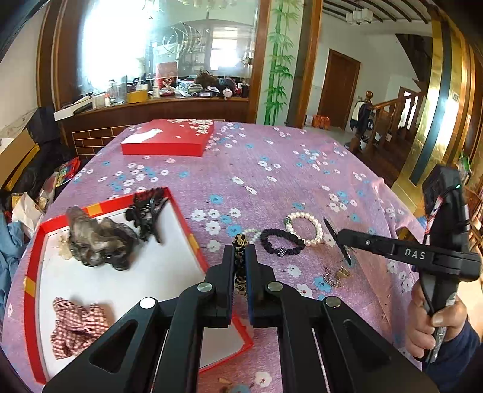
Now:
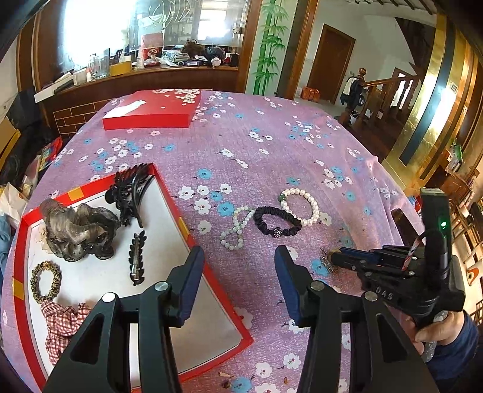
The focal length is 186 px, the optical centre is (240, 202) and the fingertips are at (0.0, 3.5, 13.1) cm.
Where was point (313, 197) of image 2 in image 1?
[317, 220]
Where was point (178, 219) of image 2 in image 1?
[190, 238]
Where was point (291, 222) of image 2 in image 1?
[295, 243]
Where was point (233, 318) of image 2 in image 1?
[237, 327]
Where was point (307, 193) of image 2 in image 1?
[312, 216]
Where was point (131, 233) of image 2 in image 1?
[147, 249]
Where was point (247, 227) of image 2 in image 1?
[254, 247]
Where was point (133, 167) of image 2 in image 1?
[150, 190]
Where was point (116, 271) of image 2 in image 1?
[131, 282]
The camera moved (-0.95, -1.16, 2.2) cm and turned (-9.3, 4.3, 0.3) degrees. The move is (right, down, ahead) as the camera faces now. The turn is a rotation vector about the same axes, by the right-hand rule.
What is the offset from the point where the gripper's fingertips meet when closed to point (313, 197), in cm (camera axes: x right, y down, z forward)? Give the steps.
In image 1: (317, 220)
Lens distortion: too large to triangulate
Estimated depth ~ 28.7 cm
Right of the camera ~ 11.9 cm
Down from the camera ~ -0.7 cm
Offset = (right, down, depth) - fingertips = (11.9, -0.7, 28.7) - (0.0, 3.5, 13.1) = (11.9, -4.2, 15.6) cm
Between the fingers? no
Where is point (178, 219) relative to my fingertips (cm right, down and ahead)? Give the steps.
In image 1: (190, 238)
Lens distortion: small
Without the rotation = (190, 238) rotated by (9.3, -4.3, -0.3) degrees = (176, 208)
Parallax in y = 208 - 219 = -11 px
Pixels from centre = 208 - 202 = 6 px
Depth = (focal length * move down - pixels from centre * move ahead) / parallax = (186 * (-1.16) - 6 * 2.2) / (-11) = (-215.76 - 13.2) / (-11) = -228.96 / (-11) = 20.8 cm
Right of the camera ~ -7.2 cm
Down from the camera ~ 2.0 cm
Offset = (right, down, depth) - fingertips = (-7.2, 2.0, 20.8) - (0.0, 3.5, 13.1) = (-7.2, -1.5, 7.7) cm
Between the fingers? no
